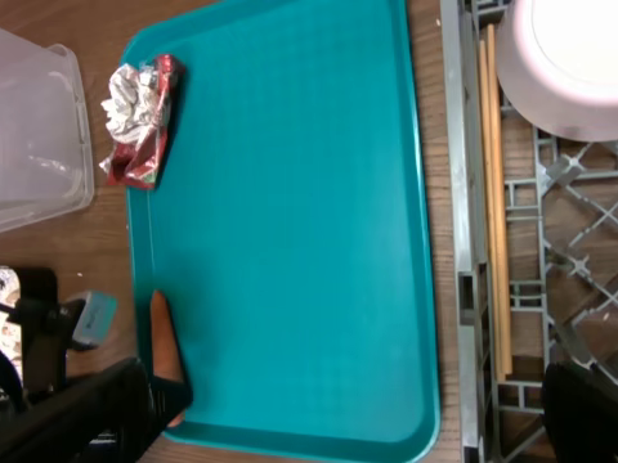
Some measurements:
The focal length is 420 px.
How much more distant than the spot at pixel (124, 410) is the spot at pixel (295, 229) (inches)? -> Approximately 11.3in.
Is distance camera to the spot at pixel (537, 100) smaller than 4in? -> No.
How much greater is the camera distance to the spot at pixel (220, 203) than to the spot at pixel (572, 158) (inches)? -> Approximately 5.8in.
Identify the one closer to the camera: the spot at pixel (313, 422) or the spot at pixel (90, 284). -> The spot at pixel (313, 422).
